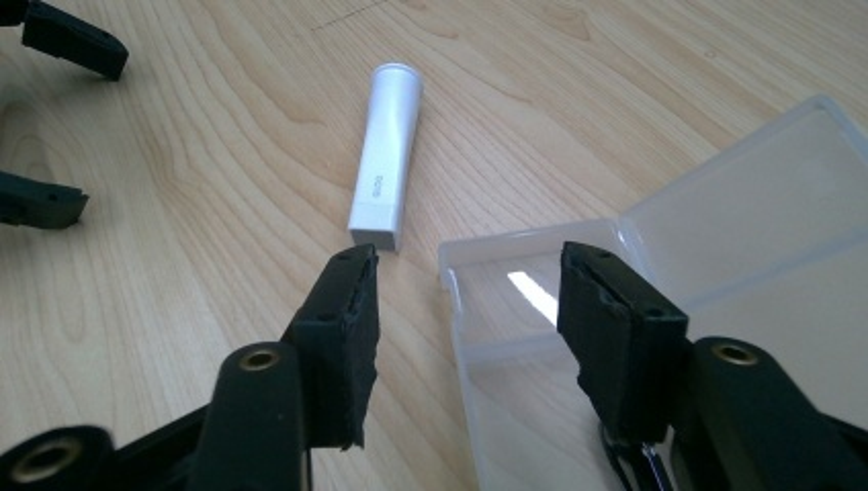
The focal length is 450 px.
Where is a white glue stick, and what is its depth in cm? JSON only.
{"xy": [396, 80], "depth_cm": 20.6}
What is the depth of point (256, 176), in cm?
21.0
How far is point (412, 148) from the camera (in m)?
0.22
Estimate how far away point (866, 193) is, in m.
0.12
